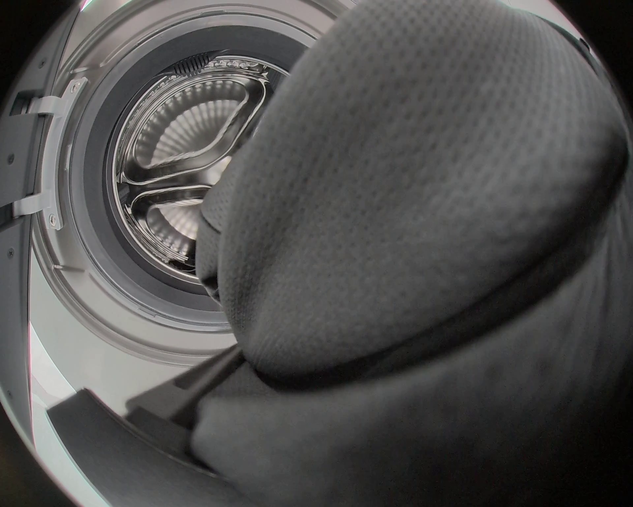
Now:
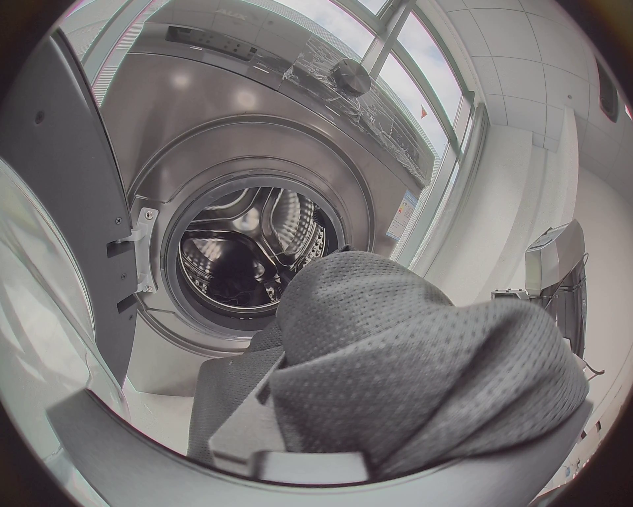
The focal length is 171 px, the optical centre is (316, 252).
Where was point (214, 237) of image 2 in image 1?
[187, 199]
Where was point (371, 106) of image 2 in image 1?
out of view
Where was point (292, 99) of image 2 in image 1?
out of view
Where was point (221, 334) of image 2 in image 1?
[172, 319]
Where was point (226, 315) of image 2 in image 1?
[188, 290]
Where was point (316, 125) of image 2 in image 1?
out of view
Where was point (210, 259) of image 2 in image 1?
[181, 233]
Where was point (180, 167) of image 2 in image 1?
out of view
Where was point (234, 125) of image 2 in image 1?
out of view
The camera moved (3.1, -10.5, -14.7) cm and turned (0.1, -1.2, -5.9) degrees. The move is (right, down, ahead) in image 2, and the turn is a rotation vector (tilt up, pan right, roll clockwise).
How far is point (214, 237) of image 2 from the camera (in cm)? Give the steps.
Same point in image 1: (187, 199)
Lens distortion: too large to triangulate
Depth: about 47.5 cm
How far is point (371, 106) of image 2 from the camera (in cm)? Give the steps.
Same point in image 1: out of view, so can't triangulate
Depth: about 20.7 cm
